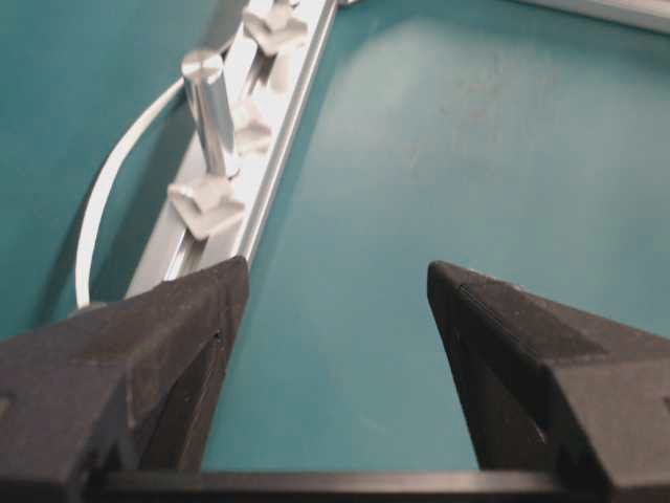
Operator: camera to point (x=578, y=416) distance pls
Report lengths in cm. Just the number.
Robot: 9
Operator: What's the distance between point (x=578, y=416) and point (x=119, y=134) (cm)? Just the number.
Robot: 23
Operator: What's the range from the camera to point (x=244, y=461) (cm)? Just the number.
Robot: 22
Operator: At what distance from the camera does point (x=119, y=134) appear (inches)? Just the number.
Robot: 11
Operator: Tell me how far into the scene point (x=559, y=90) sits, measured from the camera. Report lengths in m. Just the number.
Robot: 0.29
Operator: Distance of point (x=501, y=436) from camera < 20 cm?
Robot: Yep
